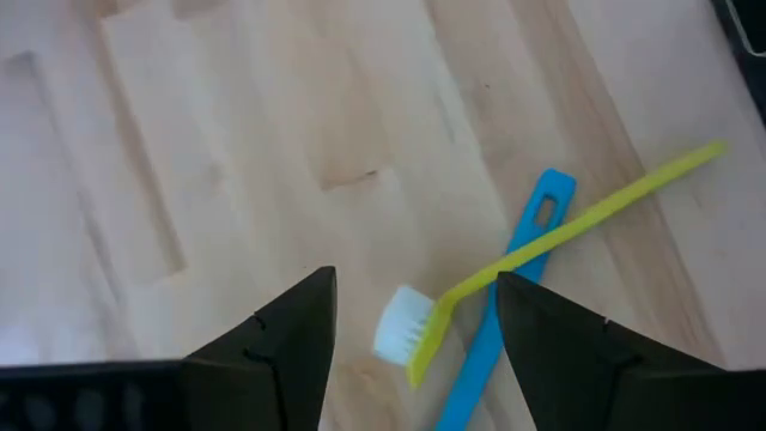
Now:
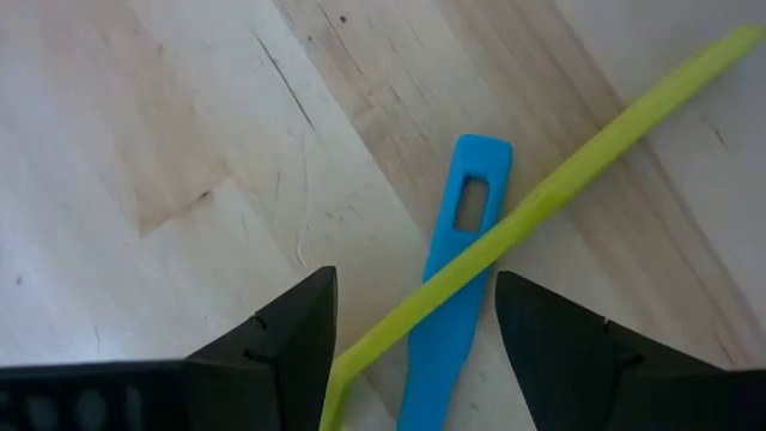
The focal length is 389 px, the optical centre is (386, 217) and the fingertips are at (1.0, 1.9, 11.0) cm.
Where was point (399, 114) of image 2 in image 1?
[509, 148]
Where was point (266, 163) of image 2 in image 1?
[418, 162]
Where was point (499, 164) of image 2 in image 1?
[566, 191]
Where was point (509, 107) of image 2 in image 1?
[575, 155]
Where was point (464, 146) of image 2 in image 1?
[547, 176]
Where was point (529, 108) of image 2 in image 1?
[587, 159]
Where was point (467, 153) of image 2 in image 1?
[548, 181]
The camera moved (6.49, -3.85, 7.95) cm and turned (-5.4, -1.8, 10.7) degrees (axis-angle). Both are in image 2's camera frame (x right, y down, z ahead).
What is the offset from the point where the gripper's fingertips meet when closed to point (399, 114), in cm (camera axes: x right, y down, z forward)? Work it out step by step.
Same point in image 1: (509, 148)
Lens distortion: small
Without the rotation = (509, 148) rotated by (5.4, 1.8, -10.7) degrees = (507, 85)
Shift in x = 507 - 399 = 108 px
Pixels from centre = 507 - 386 = 121 px
Depth = (focal length · move right - pixels from centre · move ahead) / shift = (389 · 6.49 - 121 · 7.95) / 108 = (2524.61 - 961.95) / 108 = 1562.66 / 108 = 14.5 cm
Right of the camera = (x - centre x) · depth / focal length = (399 - 386) · 14.5 / 389 = 0.5 cm
Down from the camera = (y - centre y) · depth / focal length = (114 - 217) · 14.5 / 389 = -3.8 cm
Offset = (right, down, depth) - fingertips = (0.5, -3.8, 14.5) - (1.0, 1.9, 11.0) = (-0.5, -5.7, 3.5) cm
Between the fingers? no
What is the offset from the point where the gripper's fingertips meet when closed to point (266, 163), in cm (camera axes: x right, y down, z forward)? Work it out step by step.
Same point in image 1: (418, 162)
Lens distortion: small
Without the rotation = (418, 162) rotated by (5.4, 1.8, -10.7) degrees = (417, 118)
Shift in x = 417 - 266 = 151 px
Pixels from centre = 417 - 386 = 31 px
Depth = (focal length · move right - pixels from centre · move ahead) / shift = (389 · 6.49 - 31 · 7.95) / 151 = (2524.61 - 246.45) / 151 = 2278.16 / 151 = 15.1 cm
Right of the camera = (x - centre x) · depth / focal length = (266 - 386) · 15.1 / 389 = -4.7 cm
Down from the camera = (y - centre y) · depth / focal length = (163 - 217) · 15.1 / 389 = -2.1 cm
Offset = (right, down, depth) - fingertips = (-4.7, -2.1, 15.1) - (1.0, 1.9, 11.0) = (-5.7, -4.0, 4.1) cm
Between the fingers? no
